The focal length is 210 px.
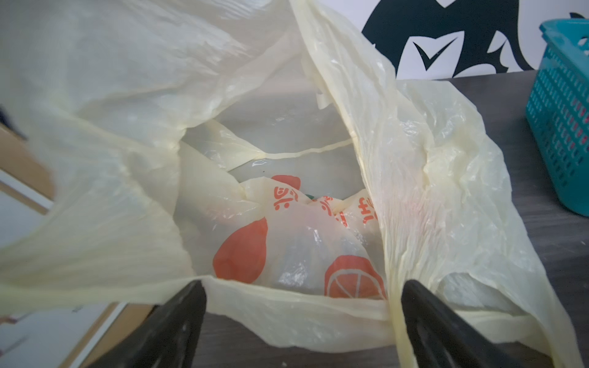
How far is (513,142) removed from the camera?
0.280 meters

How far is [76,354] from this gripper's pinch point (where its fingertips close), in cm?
15.4

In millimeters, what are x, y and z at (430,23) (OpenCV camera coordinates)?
(236, -259, 366)

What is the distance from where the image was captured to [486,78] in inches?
16.47

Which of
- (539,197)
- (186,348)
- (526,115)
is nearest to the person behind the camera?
(186,348)

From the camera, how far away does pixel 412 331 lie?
87 mm

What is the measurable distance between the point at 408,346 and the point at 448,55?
0.482 m

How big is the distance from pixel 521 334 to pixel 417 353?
12.4 centimetres

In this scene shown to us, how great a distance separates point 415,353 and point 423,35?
18.28 inches

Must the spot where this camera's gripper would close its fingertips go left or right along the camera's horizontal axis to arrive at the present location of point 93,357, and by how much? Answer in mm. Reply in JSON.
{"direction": "left", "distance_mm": 132}

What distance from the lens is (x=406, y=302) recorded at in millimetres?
93

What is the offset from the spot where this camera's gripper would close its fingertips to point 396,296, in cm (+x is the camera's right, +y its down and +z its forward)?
(6.5, 2.3, 4.1)

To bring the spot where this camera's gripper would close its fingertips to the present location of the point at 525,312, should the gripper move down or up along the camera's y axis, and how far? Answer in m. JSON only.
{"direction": "down", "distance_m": 0.040}

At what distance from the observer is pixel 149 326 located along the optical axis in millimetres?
67

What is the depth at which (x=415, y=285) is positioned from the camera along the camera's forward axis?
8.8cm

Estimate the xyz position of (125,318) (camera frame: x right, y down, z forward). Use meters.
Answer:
(-0.125, 0.095, 0.148)

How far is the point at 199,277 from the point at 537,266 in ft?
0.811

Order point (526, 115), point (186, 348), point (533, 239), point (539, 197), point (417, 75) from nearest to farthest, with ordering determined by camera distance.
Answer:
point (186, 348), point (533, 239), point (539, 197), point (526, 115), point (417, 75)

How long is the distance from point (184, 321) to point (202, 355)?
0.313 ft

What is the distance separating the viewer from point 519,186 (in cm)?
22.6

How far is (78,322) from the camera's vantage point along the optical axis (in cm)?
13.4

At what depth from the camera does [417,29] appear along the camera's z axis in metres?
0.371

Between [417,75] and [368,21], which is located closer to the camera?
[368,21]

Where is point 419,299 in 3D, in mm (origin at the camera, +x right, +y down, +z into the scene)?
(49, 46, 83)

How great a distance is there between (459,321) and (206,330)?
0.165 meters

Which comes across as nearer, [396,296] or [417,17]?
[396,296]
